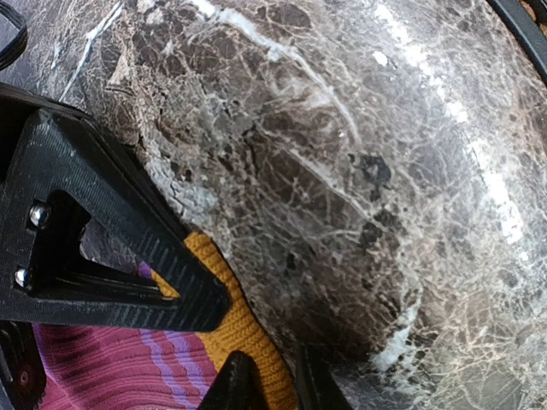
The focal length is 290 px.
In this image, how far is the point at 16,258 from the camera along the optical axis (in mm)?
62

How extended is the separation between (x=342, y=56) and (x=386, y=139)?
1.08 inches

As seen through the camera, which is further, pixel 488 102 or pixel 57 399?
pixel 57 399

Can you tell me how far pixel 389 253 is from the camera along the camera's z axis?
79 mm

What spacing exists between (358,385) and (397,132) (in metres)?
0.085

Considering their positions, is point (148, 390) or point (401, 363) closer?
point (401, 363)

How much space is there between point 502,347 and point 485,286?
2.5cm

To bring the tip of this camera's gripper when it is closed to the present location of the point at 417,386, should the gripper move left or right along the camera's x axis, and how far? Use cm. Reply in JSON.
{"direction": "right", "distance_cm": 5.0}

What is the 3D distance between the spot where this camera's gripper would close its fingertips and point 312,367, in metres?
0.021

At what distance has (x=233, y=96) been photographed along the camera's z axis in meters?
0.092

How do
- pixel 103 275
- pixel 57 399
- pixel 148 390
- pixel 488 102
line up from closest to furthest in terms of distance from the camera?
1. pixel 488 102
2. pixel 103 275
3. pixel 148 390
4. pixel 57 399

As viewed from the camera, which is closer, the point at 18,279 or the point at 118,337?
the point at 18,279

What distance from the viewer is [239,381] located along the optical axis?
0.071 metres

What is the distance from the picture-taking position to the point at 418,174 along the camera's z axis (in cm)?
7.3

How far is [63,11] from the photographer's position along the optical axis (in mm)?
130

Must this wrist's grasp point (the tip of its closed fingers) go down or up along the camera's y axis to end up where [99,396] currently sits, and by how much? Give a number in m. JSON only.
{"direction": "down", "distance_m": 0.065}

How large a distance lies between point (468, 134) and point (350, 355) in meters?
0.078

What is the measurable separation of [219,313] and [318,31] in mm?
92

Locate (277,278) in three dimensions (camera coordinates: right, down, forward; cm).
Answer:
(0.4, 2.3, 9.4)

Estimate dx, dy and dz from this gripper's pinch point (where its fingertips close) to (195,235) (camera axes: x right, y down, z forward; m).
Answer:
(-0.027, -0.044, 0.007)

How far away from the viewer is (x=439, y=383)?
0.076 meters

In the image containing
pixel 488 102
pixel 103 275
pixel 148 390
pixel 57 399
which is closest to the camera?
pixel 488 102

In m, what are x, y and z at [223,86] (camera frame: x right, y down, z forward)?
(-0.014, -0.040, 0.092)

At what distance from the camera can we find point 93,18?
0.117m

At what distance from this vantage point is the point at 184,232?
0.335 feet

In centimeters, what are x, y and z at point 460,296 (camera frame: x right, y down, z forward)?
(5.8, 2.7, 7.1)
